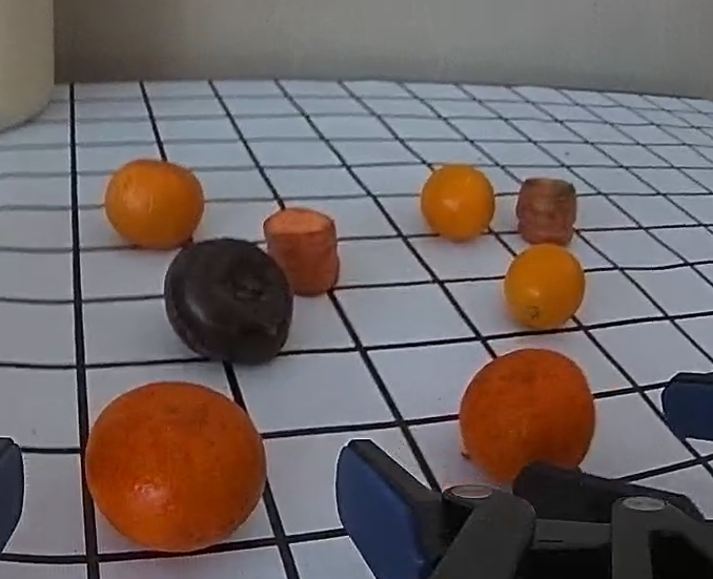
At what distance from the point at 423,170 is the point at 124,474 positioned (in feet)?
0.948

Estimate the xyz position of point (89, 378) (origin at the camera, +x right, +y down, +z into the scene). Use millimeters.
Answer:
(-82, 28, 233)

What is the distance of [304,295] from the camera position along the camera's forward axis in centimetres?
29.4

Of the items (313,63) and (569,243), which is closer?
(569,243)

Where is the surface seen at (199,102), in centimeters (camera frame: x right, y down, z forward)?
(-9.7, -11.8, 47.9)

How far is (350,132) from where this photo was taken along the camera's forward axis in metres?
0.458

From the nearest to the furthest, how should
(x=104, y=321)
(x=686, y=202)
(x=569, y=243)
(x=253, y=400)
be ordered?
(x=253, y=400)
(x=104, y=321)
(x=569, y=243)
(x=686, y=202)

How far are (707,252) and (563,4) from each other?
322 millimetres

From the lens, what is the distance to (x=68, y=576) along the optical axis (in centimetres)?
16.8

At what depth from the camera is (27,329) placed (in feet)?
0.822

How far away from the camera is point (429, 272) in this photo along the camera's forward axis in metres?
0.322

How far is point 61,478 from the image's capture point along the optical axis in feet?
0.642

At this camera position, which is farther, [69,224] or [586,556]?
[69,224]

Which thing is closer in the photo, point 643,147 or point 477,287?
point 477,287

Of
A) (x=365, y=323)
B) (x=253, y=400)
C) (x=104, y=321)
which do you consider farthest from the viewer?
(x=365, y=323)

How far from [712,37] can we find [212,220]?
581mm

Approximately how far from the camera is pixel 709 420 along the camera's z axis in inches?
7.69

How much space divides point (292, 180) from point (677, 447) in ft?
0.742

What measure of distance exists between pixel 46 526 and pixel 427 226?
0.230 m

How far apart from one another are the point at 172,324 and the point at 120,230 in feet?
0.245

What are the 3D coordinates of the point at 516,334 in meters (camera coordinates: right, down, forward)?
(0.060, 0.017, 0.290)

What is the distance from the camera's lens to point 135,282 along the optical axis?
11.35 inches

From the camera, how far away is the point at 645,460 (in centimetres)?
23.5
